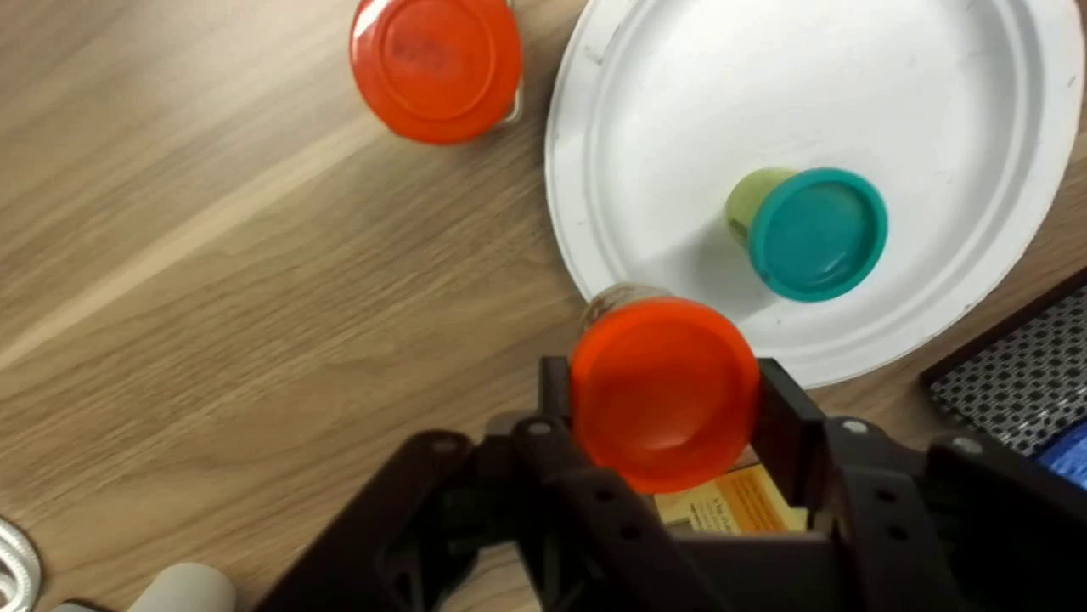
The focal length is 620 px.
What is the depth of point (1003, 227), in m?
0.269
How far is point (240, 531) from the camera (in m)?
0.333
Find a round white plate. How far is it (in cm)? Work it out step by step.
Pixel: (915, 92)
Endpoints: (548, 193), (1054, 193)
Size in the image = 1054 - 548 = 506 px
Physical size ≈ 21.4 cm
Depth = focal length * physical size / size in the image = 620 * 21.4 / 506 = 26.2 cm
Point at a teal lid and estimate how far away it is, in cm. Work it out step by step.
Pixel: (817, 239)
Endpoints: (787, 296), (849, 172)
Size in the image = sqrt((849 - 787)^2 + (296 - 172)^2) = 139 px
Physical size ≈ 4.9 cm
Depth = focal length * physical size / size in the image = 620 * 4.9 / 139 = 21.9 cm
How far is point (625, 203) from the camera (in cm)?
27.7
